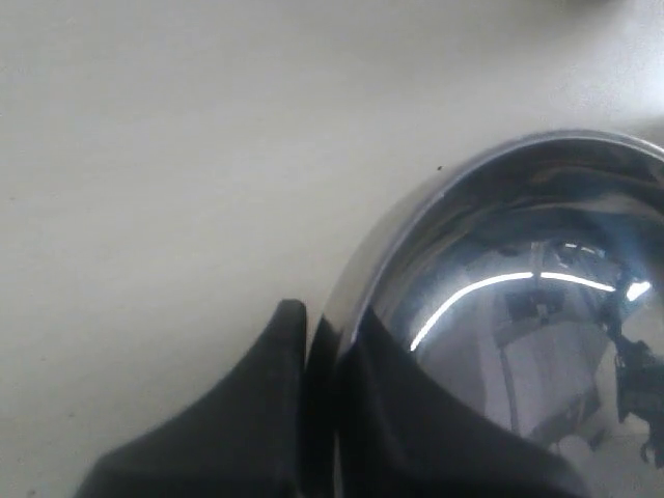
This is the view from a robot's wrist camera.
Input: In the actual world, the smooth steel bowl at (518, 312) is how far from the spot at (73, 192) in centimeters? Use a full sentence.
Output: The straight-line distance between the smooth steel bowl at (518, 312) and the spot at (73, 192) is 15.7 cm.
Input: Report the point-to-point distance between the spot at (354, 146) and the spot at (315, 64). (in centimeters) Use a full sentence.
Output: From the spot at (354, 146) to the spot at (315, 64) it is 3.7 cm.
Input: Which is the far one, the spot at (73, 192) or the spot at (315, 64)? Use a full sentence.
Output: Of the spot at (73, 192) and the spot at (315, 64), the more distant from the viewpoint is the spot at (315, 64).
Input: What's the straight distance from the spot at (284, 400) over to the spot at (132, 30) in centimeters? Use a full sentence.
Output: The straight-line distance between the spot at (284, 400) and the spot at (132, 30) is 15.8 cm.
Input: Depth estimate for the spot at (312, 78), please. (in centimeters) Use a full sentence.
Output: The range from the camera to the spot at (312, 78) is 20.2 cm.
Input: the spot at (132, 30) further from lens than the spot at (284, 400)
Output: Yes.
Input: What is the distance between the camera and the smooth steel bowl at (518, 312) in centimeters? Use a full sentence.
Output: The estimated depth of the smooth steel bowl at (518, 312) from the camera is 18.6 cm.
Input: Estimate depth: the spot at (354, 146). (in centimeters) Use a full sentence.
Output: The distance between the lens and the spot at (354, 146) is 19.9 cm.
